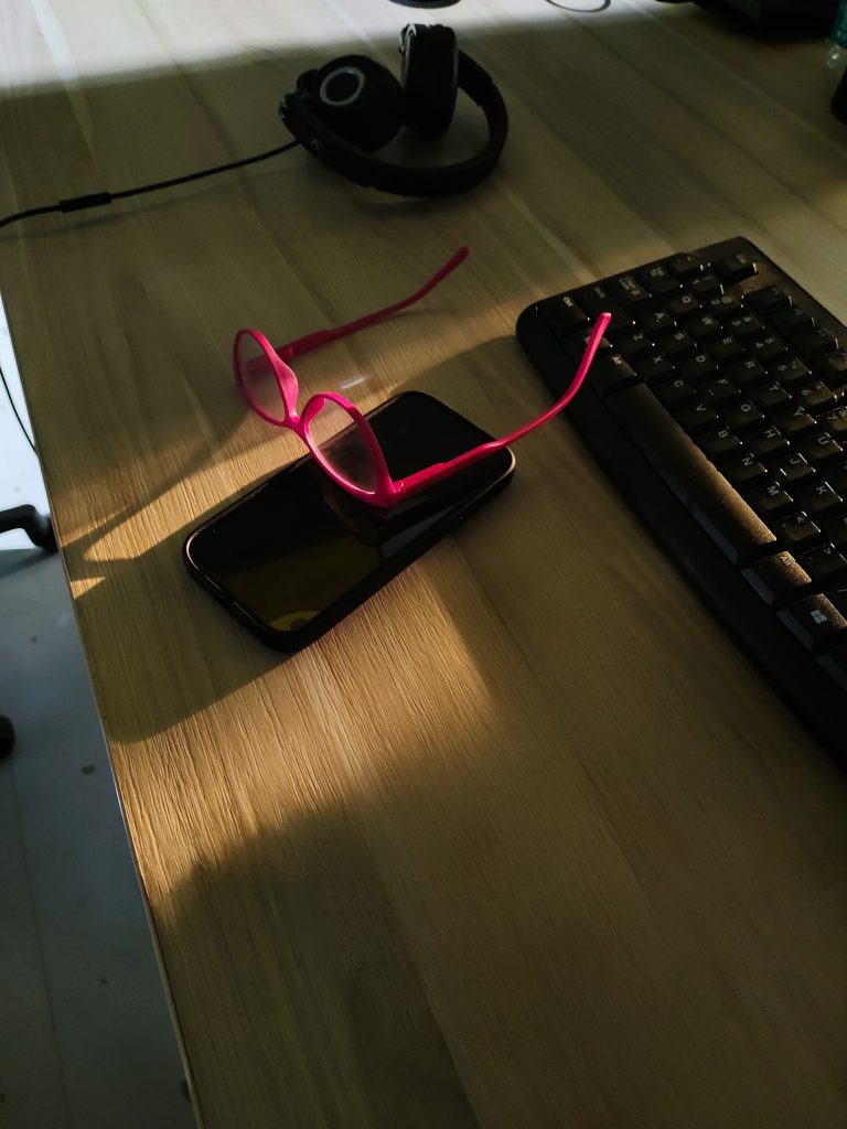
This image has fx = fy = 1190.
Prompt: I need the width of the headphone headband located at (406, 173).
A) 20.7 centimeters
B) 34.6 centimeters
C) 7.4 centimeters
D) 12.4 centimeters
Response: D

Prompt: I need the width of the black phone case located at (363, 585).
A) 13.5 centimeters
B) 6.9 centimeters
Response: B

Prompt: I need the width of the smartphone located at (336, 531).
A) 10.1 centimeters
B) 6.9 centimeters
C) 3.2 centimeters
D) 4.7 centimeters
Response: B

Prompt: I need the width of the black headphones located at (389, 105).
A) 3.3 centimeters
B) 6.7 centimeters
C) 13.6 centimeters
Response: C

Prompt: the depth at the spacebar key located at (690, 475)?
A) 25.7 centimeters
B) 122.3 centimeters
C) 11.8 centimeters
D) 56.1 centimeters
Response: D

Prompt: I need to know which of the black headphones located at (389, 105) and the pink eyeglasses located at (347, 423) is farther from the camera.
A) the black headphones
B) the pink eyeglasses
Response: A

